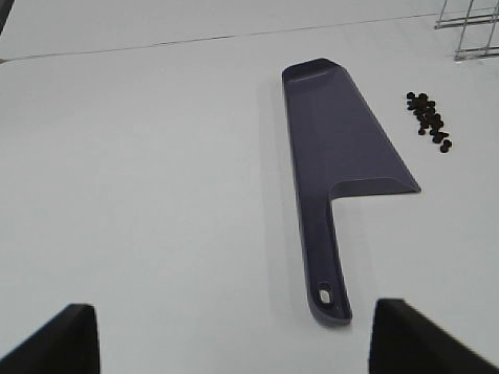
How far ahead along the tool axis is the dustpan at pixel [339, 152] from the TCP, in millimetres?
375 mm from the fingertips.
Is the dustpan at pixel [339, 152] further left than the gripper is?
Nope
